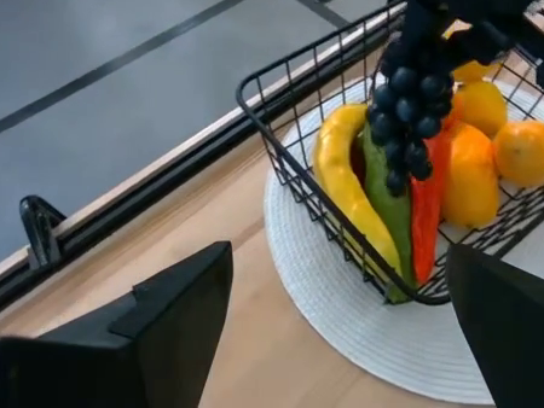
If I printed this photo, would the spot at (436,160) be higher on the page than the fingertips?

yes

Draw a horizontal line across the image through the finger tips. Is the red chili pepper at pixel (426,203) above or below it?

above

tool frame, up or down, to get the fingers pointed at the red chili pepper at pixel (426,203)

down

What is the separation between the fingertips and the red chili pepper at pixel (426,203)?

0.238 m

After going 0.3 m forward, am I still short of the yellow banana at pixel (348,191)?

no

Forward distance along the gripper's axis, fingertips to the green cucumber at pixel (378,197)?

0.225 m

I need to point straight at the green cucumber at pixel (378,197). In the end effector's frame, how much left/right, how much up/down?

right 0.047 m / down 0.064 m

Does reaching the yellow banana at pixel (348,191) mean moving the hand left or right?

right

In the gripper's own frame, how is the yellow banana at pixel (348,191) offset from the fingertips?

right 0.020 m / down 0.057 m / forward 0.220 m

